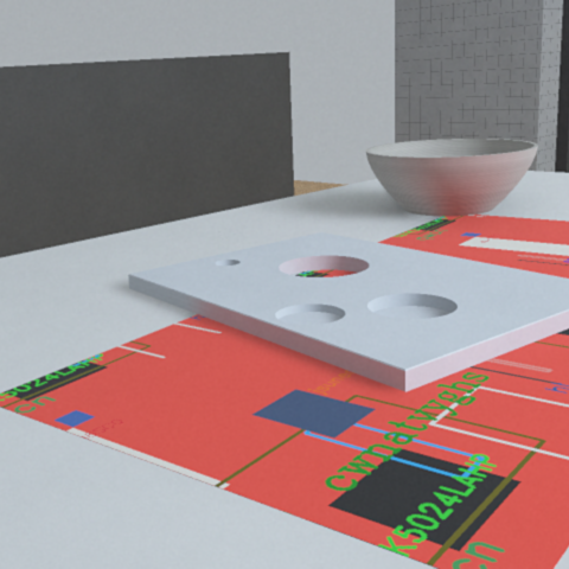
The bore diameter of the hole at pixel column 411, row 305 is 4 cm.
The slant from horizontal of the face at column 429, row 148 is 74 deg.
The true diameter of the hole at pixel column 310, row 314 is 3 cm.
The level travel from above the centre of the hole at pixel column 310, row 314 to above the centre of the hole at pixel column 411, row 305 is 5 cm.
